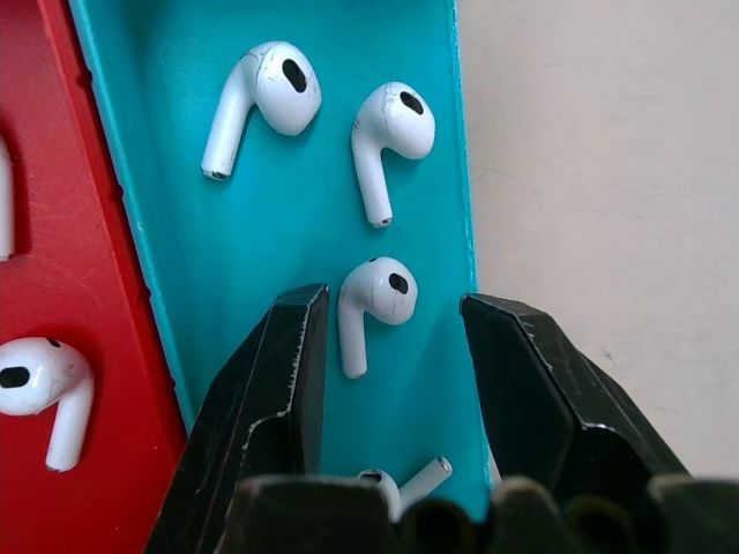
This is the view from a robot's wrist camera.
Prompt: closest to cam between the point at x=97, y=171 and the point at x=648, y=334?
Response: The point at x=97, y=171

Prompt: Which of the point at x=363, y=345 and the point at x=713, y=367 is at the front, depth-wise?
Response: The point at x=363, y=345

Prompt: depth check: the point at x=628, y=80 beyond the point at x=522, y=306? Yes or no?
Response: Yes

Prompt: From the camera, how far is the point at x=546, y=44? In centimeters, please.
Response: 12.0 cm

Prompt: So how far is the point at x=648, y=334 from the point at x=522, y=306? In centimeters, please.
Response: 8.2 cm

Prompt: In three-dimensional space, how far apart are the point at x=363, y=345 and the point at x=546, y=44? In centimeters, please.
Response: 9.2 cm

